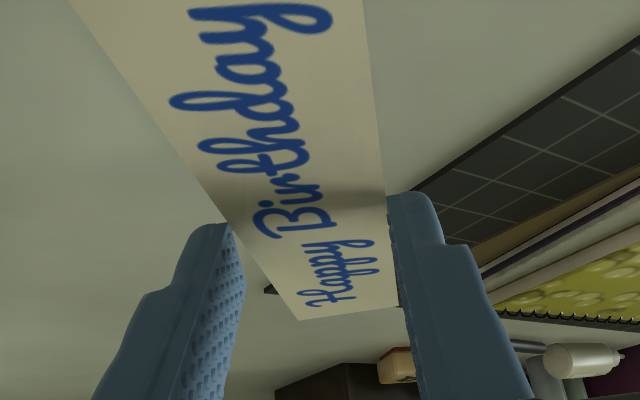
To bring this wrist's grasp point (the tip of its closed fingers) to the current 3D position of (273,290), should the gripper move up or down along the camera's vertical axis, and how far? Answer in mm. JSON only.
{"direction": "down", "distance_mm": 42}

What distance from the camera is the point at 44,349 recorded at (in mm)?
407

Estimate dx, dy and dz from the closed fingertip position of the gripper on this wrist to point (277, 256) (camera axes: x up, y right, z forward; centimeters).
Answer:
(-0.6, -1.1, 1.9)

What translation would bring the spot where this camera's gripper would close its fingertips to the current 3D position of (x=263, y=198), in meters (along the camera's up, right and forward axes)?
(0.011, -0.012, -0.014)

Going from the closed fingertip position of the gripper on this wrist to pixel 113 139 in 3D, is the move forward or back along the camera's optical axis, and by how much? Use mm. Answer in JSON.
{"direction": "forward", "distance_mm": 44}

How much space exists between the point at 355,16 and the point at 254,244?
86 millimetres

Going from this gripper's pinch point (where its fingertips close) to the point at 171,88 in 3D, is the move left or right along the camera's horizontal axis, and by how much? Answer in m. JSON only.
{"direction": "left", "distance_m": 0.024}

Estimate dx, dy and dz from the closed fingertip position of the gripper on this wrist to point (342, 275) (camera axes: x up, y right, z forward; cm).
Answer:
(-1.4, 0.9, 3.9)

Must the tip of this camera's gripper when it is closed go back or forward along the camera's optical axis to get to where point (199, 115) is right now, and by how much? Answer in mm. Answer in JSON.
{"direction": "back", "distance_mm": 45}

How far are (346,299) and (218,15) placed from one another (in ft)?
0.48

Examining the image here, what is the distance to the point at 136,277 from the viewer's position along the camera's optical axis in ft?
1.01

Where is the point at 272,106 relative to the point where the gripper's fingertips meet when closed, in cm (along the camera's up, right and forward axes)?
(2.8, -0.7, -4.5)

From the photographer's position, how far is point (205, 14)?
8.6 cm

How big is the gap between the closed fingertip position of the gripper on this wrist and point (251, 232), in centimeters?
1.7

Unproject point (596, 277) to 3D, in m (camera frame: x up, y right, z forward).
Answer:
(-0.041, 0.145, 0.307)

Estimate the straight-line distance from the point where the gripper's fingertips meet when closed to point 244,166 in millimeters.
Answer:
36

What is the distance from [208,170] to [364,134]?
0.111 feet

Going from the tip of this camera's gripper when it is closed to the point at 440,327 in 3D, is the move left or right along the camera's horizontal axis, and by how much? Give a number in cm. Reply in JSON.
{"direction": "right", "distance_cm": 2.1}

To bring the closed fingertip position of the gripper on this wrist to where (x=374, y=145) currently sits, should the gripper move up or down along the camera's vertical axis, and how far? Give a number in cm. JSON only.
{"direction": "up", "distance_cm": 2.2}

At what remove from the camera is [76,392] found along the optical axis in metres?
0.54
